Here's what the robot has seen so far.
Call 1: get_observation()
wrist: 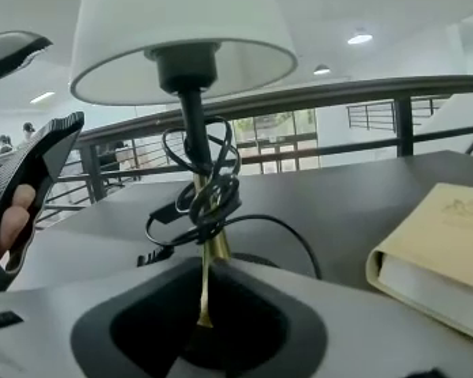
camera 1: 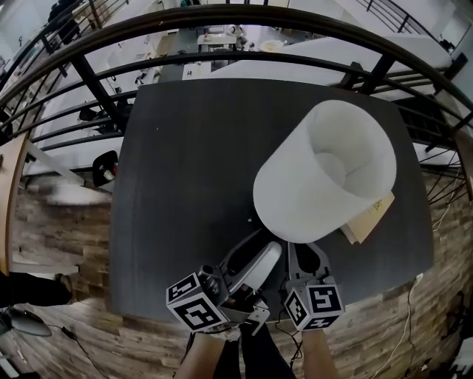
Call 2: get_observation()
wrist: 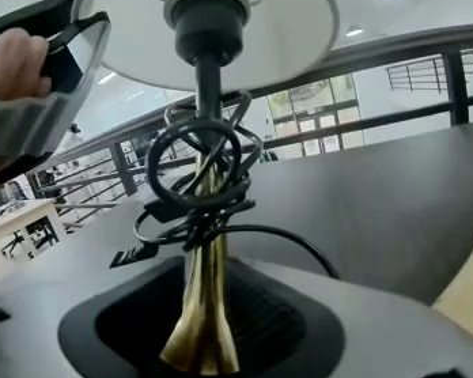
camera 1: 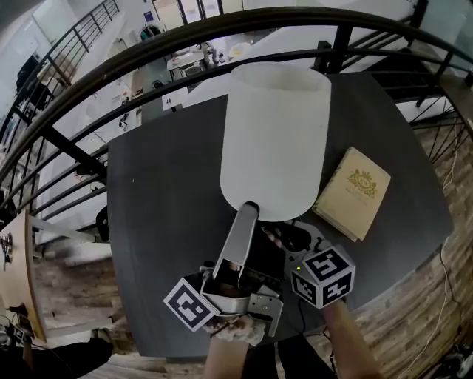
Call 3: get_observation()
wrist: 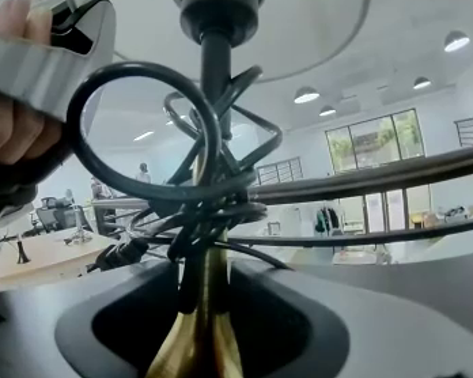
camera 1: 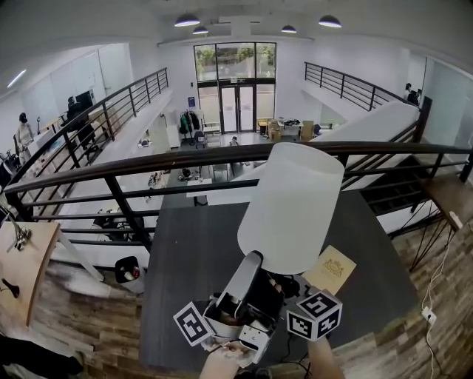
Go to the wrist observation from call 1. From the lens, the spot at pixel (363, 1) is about 295.1 centimeters away.
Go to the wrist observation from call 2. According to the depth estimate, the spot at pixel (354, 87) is 555.0 centimeters from the camera.
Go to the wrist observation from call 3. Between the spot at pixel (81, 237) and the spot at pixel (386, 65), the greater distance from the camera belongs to the spot at pixel (386, 65).
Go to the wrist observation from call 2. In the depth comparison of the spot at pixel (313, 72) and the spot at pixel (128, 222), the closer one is the spot at pixel (128, 222).
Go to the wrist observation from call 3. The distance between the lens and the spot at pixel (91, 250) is 118.1 centimeters.
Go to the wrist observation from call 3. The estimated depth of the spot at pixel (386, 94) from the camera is 463.1 centimeters.
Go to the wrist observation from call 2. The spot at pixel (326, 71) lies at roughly 52.9 centimeters from the camera.
